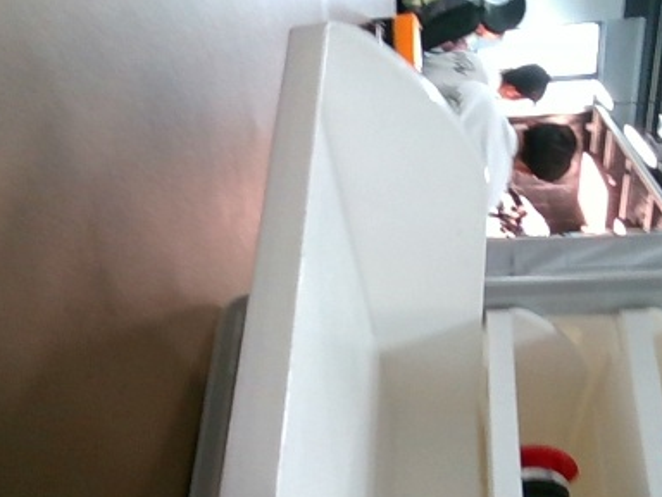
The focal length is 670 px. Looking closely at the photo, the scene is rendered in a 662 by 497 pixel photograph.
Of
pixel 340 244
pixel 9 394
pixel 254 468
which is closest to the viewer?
pixel 254 468

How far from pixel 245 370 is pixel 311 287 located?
0.094 meters

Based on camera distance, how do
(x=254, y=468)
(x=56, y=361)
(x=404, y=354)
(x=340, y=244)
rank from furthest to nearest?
1. (x=404, y=354)
2. (x=340, y=244)
3. (x=56, y=361)
4. (x=254, y=468)

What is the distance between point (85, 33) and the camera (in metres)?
0.252

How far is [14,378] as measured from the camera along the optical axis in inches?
7.88

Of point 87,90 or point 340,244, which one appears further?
point 340,244

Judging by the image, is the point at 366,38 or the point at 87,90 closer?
the point at 366,38

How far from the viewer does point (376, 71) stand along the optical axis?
23.7 cm

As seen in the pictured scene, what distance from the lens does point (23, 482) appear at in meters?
0.200

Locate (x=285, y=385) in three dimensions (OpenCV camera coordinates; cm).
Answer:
(-1.0, 3.0, 14.6)

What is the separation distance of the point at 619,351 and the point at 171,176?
0.244 meters

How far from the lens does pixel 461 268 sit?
30.8 cm

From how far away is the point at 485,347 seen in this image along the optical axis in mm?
343

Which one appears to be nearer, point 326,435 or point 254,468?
point 254,468

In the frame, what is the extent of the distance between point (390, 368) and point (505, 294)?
0.237 feet

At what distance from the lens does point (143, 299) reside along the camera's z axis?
288 mm

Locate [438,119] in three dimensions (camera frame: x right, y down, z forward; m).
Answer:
(0.040, -0.047, 0.255)

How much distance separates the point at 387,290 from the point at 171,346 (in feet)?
0.346

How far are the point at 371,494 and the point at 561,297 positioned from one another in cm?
14.3

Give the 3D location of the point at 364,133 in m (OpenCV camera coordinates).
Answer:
(0.012, -0.042, 0.254)

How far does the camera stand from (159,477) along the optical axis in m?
0.293

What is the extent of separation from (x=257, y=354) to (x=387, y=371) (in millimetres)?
208

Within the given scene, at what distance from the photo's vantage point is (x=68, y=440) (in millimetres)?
225
